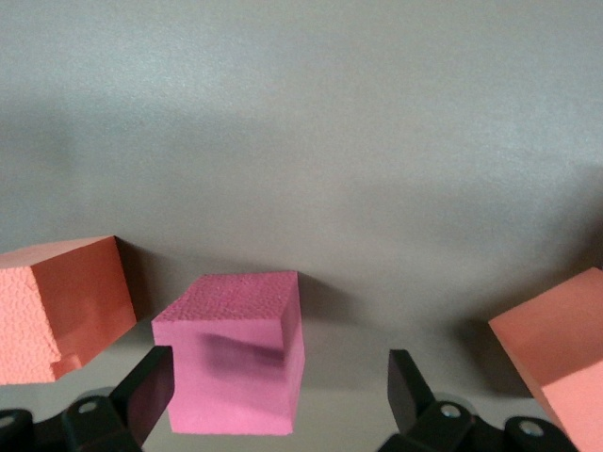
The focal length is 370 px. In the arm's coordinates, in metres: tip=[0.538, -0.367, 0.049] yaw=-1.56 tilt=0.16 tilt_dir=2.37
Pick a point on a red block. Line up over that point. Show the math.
Red block: pixel (66, 305)
Going straight down, the gripper lands at: (281, 368)
Offset right in the image ≈ -0.109 m
Offset up in the image ≈ 0.024 m
Image right, in the arm's axes = (cos(yaw), sin(yaw)) = (cos(-1.56), sin(-1.56)) = (0.011, -1.000)
Image up, in the arm's axes = (-sin(yaw), cos(yaw)) = (1.000, 0.011)
Move = offset right · image right + offset up · image up = -0.109 · (0.011, -1.000) + 0.024 · (1.000, 0.011) = (0.023, 0.109) m
Target = tip + move = (0.538, -0.367) + (0.023, 0.109) = (0.561, -0.258) m
Distance to move = √(0.023² + 0.109²) = 0.111 m
Lined up already (within 0.02 m)? 0.111 ≥ 0.02, so no
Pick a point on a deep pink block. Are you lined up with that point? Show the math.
Deep pink block: pixel (233, 329)
Going straight down, the gripper lands at: (281, 368)
Offset right in the image ≈ -0.021 m
Offset up in the image ≈ 0.020 m
Image right, in the arm's axes = (cos(yaw), sin(yaw)) = (cos(-1.56), sin(-1.56)) = (0.011, -1.000)
Image up, in the arm's axes = (-sin(yaw), cos(yaw)) = (1.000, 0.011)
Move = offset right · image right + offset up · image up = -0.021 · (0.011, -1.000) + 0.020 · (1.000, 0.011) = (0.020, 0.021) m
Target = tip + move = (0.538, -0.367) + (0.020, 0.021) = (0.558, -0.346) m
Distance to move = √(0.020² + 0.021²) = 0.029 m
Lined up (within 0.02 m)? 0.029 ≥ 0.02, so no
